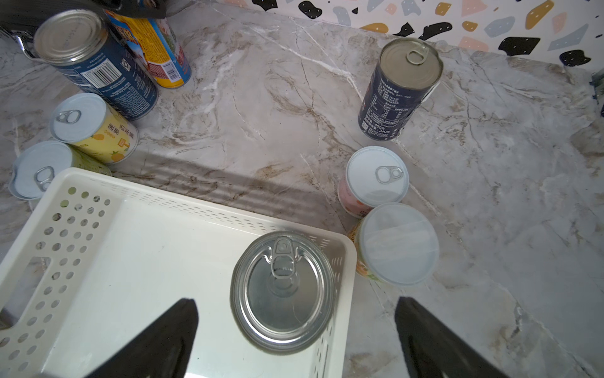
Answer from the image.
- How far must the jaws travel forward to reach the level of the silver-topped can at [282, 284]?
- 6.1 cm
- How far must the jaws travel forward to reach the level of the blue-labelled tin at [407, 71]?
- 21.6 cm
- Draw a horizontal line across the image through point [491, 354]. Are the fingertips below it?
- no
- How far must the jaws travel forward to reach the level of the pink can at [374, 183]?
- 16.7 cm
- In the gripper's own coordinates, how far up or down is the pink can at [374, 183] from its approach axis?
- 2.1 cm down
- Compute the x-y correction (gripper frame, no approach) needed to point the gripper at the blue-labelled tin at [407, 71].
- 12.6 cm to the right and 9.0 cm up
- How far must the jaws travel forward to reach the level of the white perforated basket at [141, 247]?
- 16.0 cm
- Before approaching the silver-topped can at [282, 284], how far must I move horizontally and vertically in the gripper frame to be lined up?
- 1.4 cm to the left and 5.6 cm down
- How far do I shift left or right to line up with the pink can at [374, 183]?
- 9.0 cm to the right
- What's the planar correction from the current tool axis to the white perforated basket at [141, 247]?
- 21.4 cm to the left and 10.8 cm down
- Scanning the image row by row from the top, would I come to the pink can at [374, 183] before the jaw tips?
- yes
